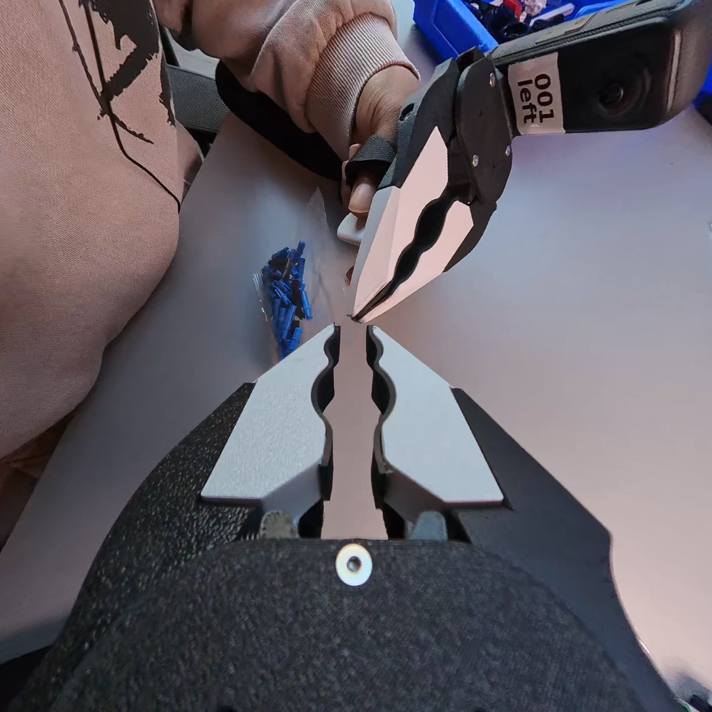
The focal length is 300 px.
### Give me the range from the camera to point (166, 325).
(A) 47 cm (B) 22 cm (C) 99 cm (D) 11 cm
(B) 22 cm

### The blue bin at (454, 23) is how far from the camera?
(A) 16 cm (B) 30 cm
(B) 30 cm

### Depth-wise, which is further back, point (95, 390) or point (300, 511)?
(A) point (300, 511) (B) point (95, 390)
(B) point (95, 390)

### Please compute the straight-line distance between point (671, 186) and the blue bin at (454, 23).
(A) 19 cm (B) 29 cm
(B) 29 cm

